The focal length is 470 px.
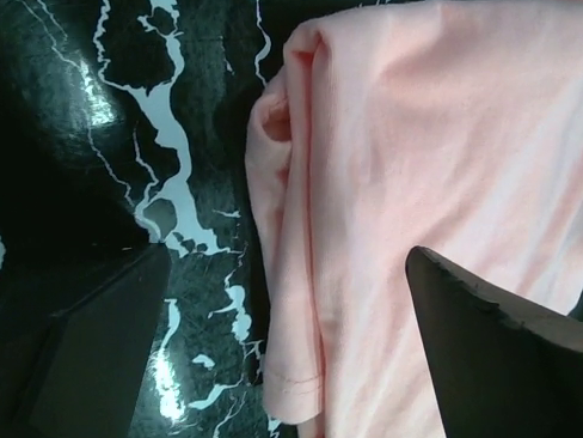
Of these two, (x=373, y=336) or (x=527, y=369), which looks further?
(x=373, y=336)

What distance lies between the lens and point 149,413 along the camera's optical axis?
0.180 meters

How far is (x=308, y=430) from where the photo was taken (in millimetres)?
229

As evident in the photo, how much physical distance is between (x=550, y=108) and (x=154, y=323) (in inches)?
7.16

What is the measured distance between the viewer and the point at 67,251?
0.136m

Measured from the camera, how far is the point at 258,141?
14.5 centimetres

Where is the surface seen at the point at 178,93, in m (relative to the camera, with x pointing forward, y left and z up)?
(0.135, 0.033, 0.037)

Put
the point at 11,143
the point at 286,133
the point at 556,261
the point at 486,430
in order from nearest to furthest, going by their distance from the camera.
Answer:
the point at 486,430 → the point at 11,143 → the point at 286,133 → the point at 556,261

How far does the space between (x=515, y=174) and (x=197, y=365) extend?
0.521ft

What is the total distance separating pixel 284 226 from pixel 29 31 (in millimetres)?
91

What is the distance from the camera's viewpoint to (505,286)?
0.248m

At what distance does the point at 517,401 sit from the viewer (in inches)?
3.10

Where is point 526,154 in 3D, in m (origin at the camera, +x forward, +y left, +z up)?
(0.205, -0.104, 0.028)

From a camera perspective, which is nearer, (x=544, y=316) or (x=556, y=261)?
(x=544, y=316)

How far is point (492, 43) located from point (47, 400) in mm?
173

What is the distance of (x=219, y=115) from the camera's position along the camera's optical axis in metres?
0.145

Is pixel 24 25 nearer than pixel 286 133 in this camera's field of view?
Yes

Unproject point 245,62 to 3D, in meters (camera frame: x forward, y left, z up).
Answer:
(0.143, 0.014, 0.049)

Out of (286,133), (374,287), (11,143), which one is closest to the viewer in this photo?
(11,143)

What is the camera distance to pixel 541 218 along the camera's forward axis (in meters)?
0.242

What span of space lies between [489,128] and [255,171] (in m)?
0.098

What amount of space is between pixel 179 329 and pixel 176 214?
0.047 m

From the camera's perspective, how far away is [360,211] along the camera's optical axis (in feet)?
0.526
